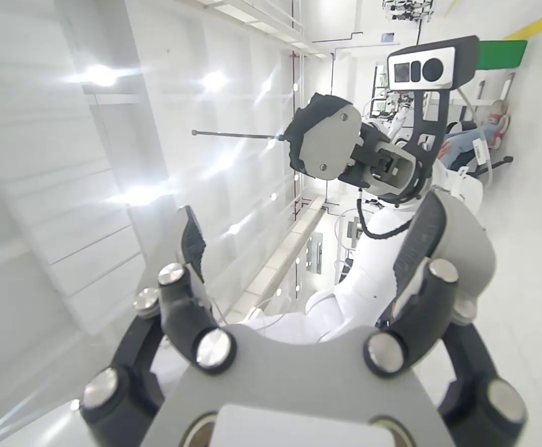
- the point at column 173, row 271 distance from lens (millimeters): 95
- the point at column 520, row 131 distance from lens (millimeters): 1300
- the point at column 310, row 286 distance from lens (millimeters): 7815
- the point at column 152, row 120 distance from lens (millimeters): 3590
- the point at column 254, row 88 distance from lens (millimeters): 5651
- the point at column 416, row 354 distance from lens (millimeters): 64
